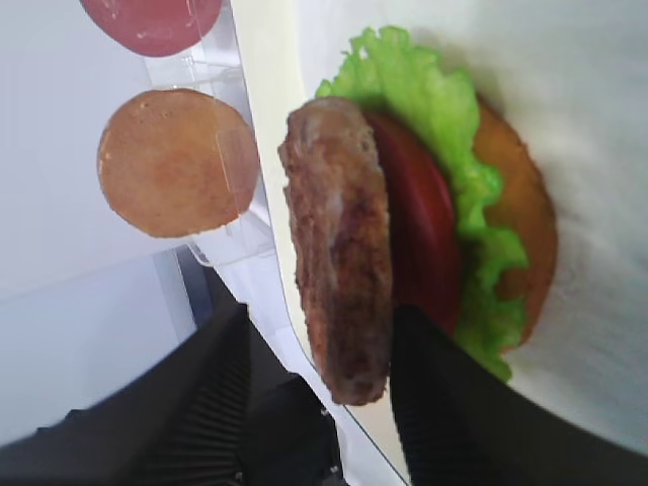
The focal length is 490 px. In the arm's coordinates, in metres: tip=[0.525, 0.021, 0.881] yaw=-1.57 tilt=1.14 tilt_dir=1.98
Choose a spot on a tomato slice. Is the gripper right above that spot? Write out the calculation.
Tomato slice: pixel (425, 238)
Going straight down, the gripper lands at: (328, 327)
Offset right in the picture ≈ -0.003 m
Offset up in the picture ≈ 0.016 m
Picture right, in the arm's axes = (cos(yaw), sin(yaw)) = (cos(-1.57), sin(-1.57)) = (0.001, -1.000)
Picture up, in the arm's axes = (-sin(yaw), cos(yaw)) = (1.000, 0.001)
Move = offset right · picture right + offset up · picture up = -0.003 · (0.001, -1.000) + 0.016 · (1.000, 0.001) = (0.016, 0.003) m
Target = tip + move = (0.525, 0.021) + (0.016, 0.003) = (0.541, 0.024) m
Length of the move = √(0.016² + 0.003²) = 0.016 m
Lined up (within 0.02 m)? 0.016 < 0.02, so yes
